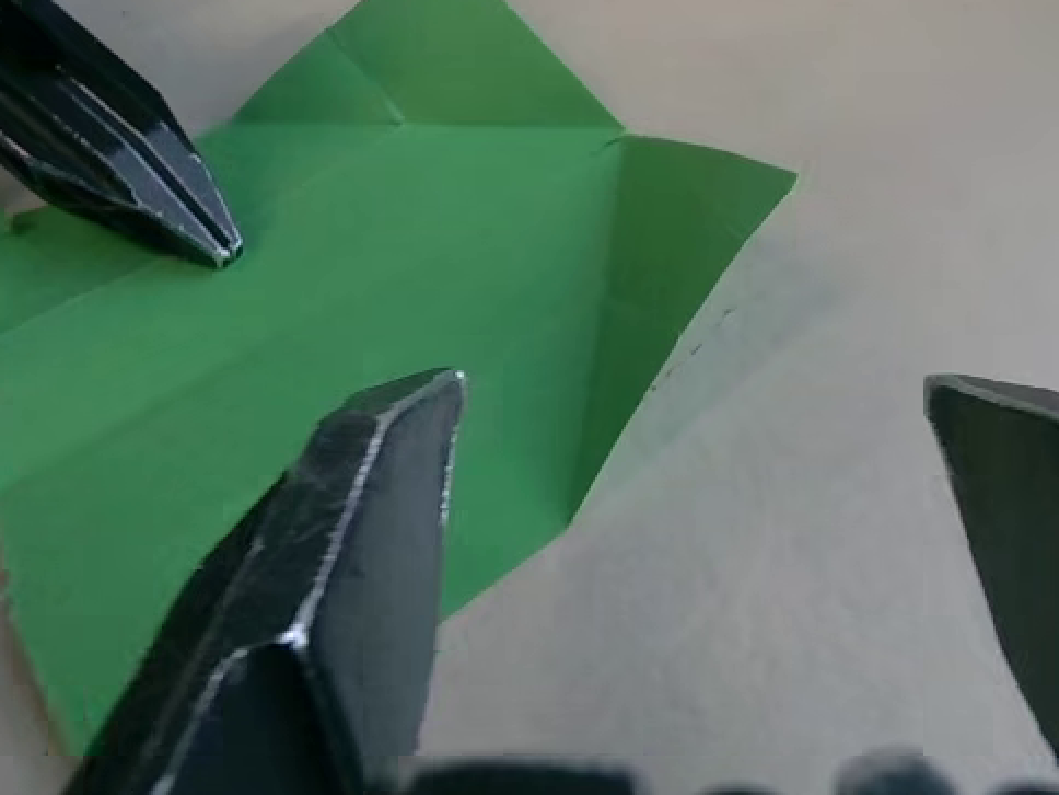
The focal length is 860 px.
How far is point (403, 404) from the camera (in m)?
0.085
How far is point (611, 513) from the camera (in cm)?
14.2
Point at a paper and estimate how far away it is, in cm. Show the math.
Position in the image: (381, 277)
Endpoints: (1, 533), (673, 143)
Size in the image = √((673 − 1)² + (533 − 143)²) = 777 px
Real size ≈ 15.0 cm
Distance from the camera = focal length × real size ÷ size in the image = 860 × 15.0 ÷ 777 = 16.6 cm
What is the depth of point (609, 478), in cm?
14.7
